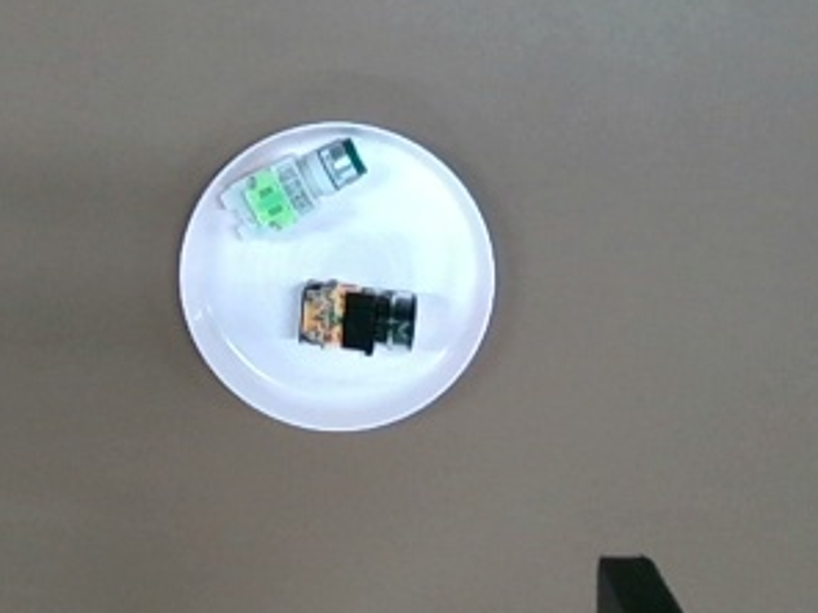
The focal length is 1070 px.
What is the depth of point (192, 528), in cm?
67.0
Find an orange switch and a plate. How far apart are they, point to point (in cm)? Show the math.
Orange switch: at (352, 318), depth ≈ 61.7 cm
Plate: at (426, 343), depth ≈ 64.1 cm
Offset across the image ≈ 4.8 cm
Depth offset = 64.1 − 61.7 = 2.4 cm
Straight-line distance = √(offset across the image² + depth offset²) = √(4.8² + 2.4²) = 5.4 cm
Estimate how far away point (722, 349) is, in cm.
64.2
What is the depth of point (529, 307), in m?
0.64
